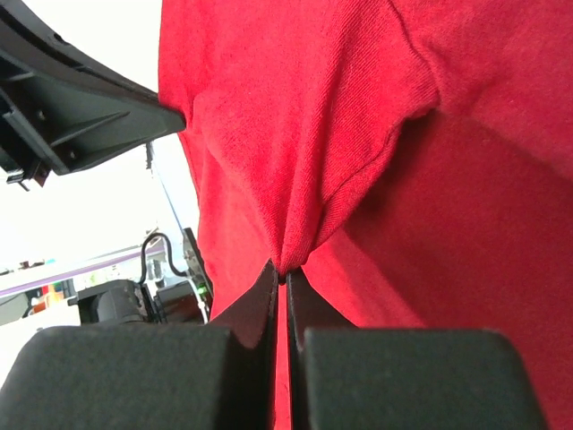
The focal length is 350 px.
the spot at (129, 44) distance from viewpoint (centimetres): 46.2
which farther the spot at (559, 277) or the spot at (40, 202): spot at (40, 202)
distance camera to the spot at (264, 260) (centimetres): 25.7
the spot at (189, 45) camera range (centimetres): 20.1
